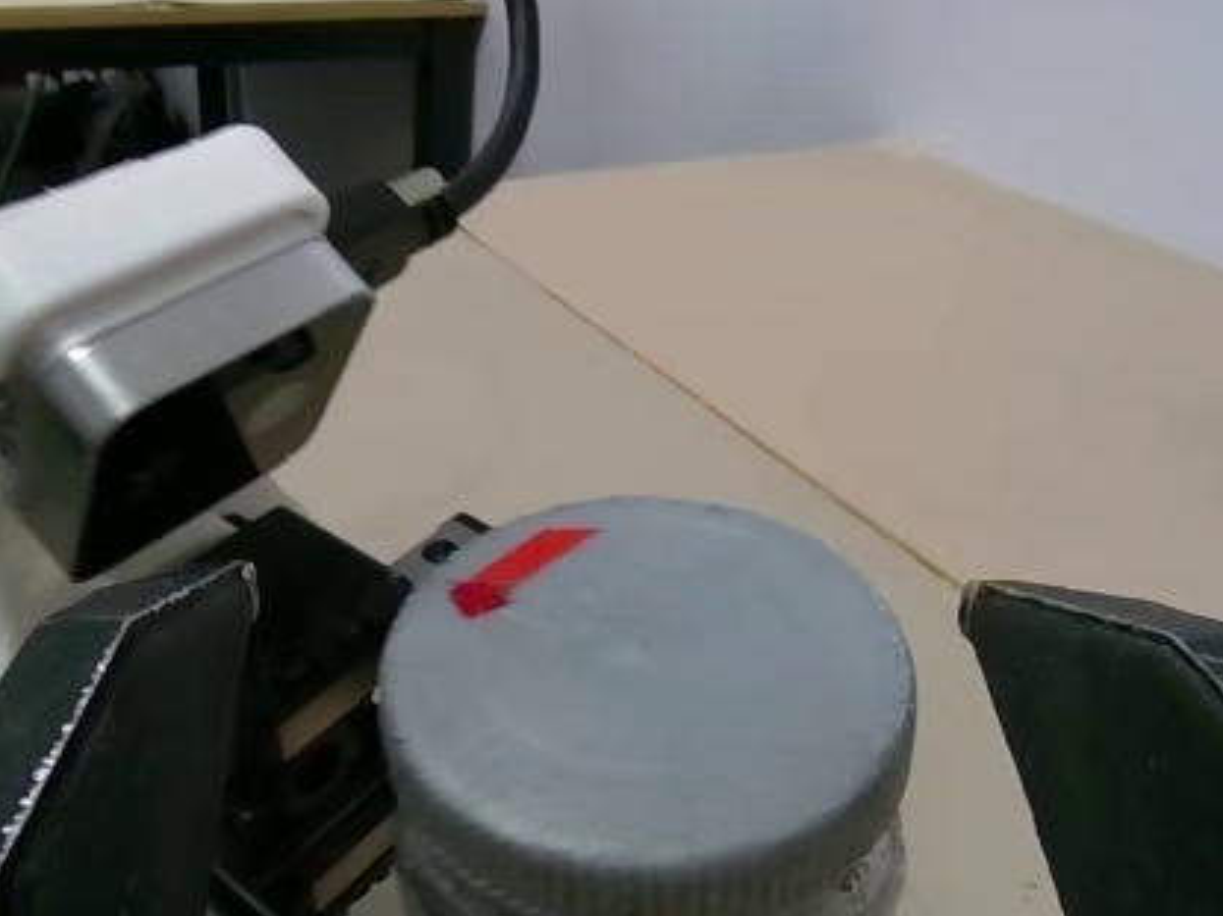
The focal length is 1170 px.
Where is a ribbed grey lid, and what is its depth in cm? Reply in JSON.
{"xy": [652, 696], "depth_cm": 10.4}
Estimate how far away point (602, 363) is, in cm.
51.9
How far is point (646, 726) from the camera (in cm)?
10.1
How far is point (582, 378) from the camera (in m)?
0.506
